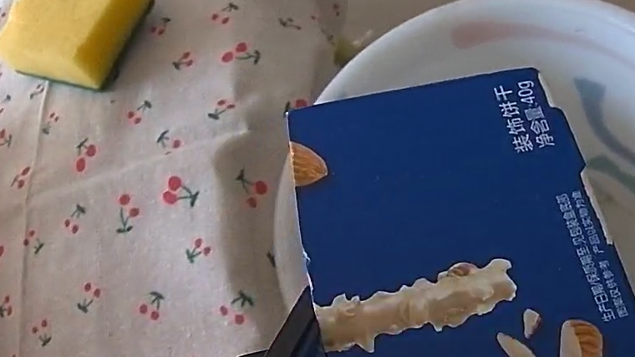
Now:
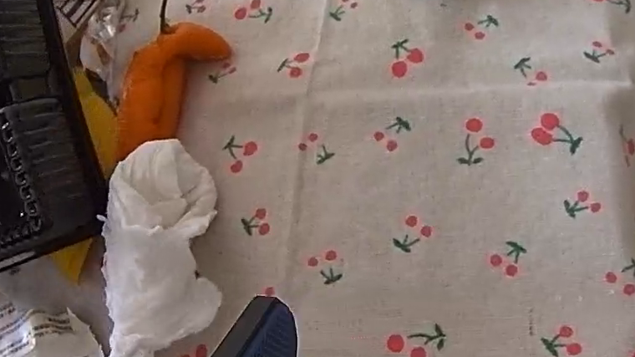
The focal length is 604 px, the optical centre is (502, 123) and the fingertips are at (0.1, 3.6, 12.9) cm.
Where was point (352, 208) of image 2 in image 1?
[53, 284]
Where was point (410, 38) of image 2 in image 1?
[89, 136]
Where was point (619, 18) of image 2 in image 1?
[246, 72]
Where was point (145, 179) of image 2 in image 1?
out of view
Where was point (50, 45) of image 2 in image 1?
out of view
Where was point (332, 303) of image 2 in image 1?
out of view
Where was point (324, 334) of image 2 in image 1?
out of view
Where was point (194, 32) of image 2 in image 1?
out of view
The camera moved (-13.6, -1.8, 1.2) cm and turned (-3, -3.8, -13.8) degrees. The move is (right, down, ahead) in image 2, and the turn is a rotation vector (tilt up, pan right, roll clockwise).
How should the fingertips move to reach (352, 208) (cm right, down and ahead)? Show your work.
Match in image 1: (53, 284)
Lens distortion: too large to triangulate
Estimated depth: about 20.3 cm
Right of the camera: about -5.2 cm
Down from the camera: about 2.9 cm
Offset = (right, down, depth) - fingertips = (-5.2, 2.9, 20.3) - (0.1, 3.6, 12.9) = (-5.3, -0.7, 7.4) cm
If I closed now, would that point be between the fingertips? no
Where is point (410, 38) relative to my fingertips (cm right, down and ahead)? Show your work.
Match in image 1: (89, 136)
Lens distortion: too large to triangulate
Estimated depth: about 23.5 cm
Right of the camera = (x - centre x) * depth / focal length = (410 - 502) * 23.5 / 604 = -3.6 cm
Down from the camera = (y - centre y) * depth / focal length = (38 - 123) * 23.5 / 604 = -3.3 cm
Offset = (right, down, depth) - fingertips = (-3.6, -3.3, 23.5) - (0.1, 3.6, 12.9) = (-3.7, -6.9, 10.6) cm
If I closed now, would that point be between the fingertips? no
